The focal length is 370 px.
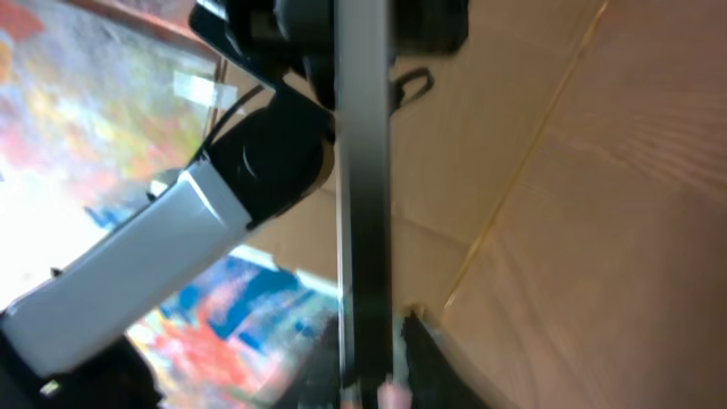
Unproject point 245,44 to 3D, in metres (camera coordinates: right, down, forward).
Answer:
(-0.049, -0.068, 0.158)

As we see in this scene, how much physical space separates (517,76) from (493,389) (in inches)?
19.49

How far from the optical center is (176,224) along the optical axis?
223 millimetres

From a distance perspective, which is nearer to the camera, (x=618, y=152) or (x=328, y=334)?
(x=328, y=334)

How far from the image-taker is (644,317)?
0.283 metres

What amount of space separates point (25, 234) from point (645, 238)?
1.239 meters

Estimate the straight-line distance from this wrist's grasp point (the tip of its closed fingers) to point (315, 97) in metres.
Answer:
0.169

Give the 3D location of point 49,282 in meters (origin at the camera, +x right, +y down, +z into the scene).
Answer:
(-0.200, 0.051, 0.235)

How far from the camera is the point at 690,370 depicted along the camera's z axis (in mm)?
235

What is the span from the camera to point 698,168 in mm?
289

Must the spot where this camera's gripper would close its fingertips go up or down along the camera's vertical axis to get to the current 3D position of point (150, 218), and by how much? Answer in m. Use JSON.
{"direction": "up", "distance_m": 0.025}

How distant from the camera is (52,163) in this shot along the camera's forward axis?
843 millimetres

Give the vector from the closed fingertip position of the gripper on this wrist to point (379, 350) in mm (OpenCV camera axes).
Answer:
(4, -8, -28)

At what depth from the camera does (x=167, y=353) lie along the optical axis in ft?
3.233

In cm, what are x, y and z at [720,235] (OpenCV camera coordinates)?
(24.7, 2.3, 25.0)

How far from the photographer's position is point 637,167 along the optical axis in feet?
1.174

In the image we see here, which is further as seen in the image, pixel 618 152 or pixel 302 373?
pixel 618 152

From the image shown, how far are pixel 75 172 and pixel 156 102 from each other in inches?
10.97

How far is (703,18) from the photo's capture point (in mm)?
351

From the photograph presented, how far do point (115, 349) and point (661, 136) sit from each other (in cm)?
50.9

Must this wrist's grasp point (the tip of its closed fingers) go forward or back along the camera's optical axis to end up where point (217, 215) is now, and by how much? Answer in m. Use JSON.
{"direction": "forward", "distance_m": 0.125}

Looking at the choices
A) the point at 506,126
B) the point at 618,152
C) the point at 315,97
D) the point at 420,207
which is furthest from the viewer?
the point at 420,207

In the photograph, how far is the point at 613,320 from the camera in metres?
0.313

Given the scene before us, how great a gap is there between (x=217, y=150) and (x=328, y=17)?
0.119 meters

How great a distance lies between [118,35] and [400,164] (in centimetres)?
62.3

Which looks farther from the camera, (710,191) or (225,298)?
(225,298)

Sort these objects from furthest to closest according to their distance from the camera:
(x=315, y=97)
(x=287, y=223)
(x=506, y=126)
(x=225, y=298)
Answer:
(x=225, y=298)
(x=287, y=223)
(x=506, y=126)
(x=315, y=97)
